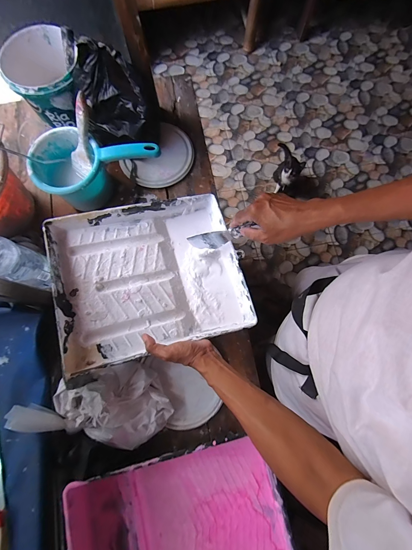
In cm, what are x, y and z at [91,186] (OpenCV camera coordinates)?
(-24.8, -19.2, 55.8)

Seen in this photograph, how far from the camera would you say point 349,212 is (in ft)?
1.089

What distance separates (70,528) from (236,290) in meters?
0.492

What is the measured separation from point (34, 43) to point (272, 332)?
44.06 inches

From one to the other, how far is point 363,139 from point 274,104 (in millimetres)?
582

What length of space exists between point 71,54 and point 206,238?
493 millimetres

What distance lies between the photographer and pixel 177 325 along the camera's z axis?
507mm

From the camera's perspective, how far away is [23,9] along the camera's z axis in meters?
1.251

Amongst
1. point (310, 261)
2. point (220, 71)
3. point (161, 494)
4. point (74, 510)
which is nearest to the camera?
point (74, 510)

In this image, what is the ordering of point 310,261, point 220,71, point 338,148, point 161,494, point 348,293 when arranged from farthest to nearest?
point 220,71 > point 338,148 > point 310,261 > point 161,494 > point 348,293

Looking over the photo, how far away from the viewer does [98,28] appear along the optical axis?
54.68 inches

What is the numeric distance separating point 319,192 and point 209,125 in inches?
30.33

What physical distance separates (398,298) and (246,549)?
524 millimetres

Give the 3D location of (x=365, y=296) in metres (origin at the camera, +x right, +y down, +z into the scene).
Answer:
(0.176, 0.024, 0.287)

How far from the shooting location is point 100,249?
0.525 m

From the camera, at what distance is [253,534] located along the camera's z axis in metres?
0.470

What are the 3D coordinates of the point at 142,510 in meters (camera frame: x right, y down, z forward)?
(-0.120, 0.439, 0.487)

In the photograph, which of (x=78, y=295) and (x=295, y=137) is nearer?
(x=78, y=295)

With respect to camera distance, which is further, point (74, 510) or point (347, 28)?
point (347, 28)

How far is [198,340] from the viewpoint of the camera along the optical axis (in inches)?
18.30

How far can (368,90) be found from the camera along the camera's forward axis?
1.637m

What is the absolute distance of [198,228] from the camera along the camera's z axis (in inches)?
23.06

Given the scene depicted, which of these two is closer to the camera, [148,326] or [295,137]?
[148,326]
